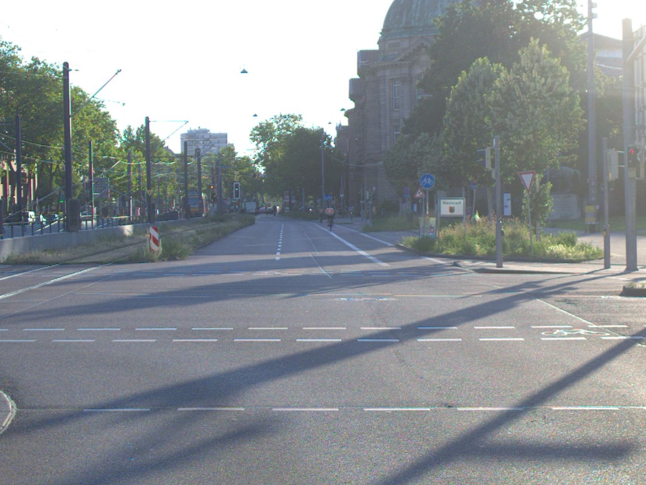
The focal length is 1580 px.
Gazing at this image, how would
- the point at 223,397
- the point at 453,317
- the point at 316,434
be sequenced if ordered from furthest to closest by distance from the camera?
the point at 453,317
the point at 223,397
the point at 316,434

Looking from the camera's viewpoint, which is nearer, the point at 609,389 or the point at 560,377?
the point at 609,389

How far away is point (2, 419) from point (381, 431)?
2842 millimetres

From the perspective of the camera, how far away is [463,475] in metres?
9.12

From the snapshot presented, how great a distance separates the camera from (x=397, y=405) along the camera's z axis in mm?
12242

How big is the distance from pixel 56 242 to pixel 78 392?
3505 centimetres

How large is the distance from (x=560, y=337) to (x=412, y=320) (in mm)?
3003

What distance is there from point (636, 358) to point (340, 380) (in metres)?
3.52

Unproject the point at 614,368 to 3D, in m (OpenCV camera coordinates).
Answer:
(2.77, 1.19, 15.05)

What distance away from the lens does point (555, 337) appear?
18.6 metres

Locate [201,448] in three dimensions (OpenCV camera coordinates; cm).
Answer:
(-78, 131, 1012)

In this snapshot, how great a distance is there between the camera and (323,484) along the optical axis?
8.81 m

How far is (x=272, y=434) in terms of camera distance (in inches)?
420

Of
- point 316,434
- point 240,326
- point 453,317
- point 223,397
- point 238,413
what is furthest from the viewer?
point 453,317

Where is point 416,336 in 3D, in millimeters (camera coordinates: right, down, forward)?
(1107, 1105, 18814)

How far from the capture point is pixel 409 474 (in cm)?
912

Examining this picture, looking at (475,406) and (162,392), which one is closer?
(475,406)

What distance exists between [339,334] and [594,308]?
576cm

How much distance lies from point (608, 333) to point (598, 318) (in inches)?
100

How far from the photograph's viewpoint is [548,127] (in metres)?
55.1

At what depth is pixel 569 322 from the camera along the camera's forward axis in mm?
20208

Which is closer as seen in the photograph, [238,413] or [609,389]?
[238,413]

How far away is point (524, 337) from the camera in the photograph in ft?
61.5
